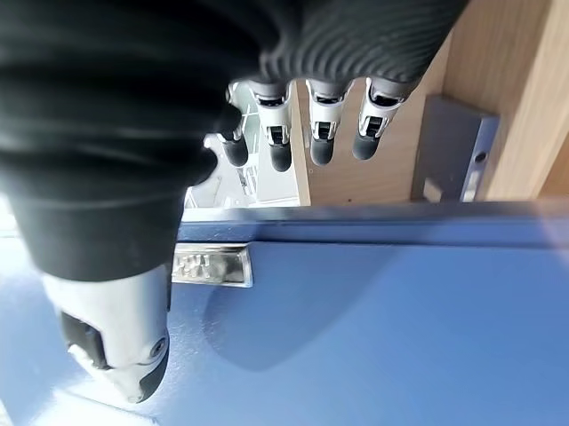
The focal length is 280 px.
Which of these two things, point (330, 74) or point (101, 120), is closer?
point (101, 120)

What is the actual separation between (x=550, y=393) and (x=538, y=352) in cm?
1.5

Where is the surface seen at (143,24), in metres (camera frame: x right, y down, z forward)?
(-0.017, -0.027, 0.037)

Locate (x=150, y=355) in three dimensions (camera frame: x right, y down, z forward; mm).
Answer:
(-38, 41, 90)

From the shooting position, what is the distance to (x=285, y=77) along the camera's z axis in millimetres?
70

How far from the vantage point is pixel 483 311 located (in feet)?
0.35

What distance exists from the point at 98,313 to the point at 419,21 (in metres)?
0.10

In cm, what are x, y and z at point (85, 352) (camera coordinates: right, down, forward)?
(-5.0, 3.4, 7.6)

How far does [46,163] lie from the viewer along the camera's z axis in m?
0.04

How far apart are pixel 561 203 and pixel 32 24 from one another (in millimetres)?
156

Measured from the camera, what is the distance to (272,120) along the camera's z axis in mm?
129

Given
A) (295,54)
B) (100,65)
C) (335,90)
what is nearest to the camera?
(100,65)

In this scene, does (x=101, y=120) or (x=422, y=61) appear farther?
(x=422, y=61)

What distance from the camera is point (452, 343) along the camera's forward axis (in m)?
0.11

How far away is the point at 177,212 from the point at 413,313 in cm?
10.0

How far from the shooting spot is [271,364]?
0.13 meters

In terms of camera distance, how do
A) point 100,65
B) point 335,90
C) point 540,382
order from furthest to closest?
1. point 335,90
2. point 540,382
3. point 100,65

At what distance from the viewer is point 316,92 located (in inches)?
5.09

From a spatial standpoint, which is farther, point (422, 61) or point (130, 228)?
point (422, 61)

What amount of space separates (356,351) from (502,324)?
54 millimetres

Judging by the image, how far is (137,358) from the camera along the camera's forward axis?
82 mm

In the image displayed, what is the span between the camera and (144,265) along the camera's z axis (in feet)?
0.21

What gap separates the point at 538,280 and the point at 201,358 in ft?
0.47
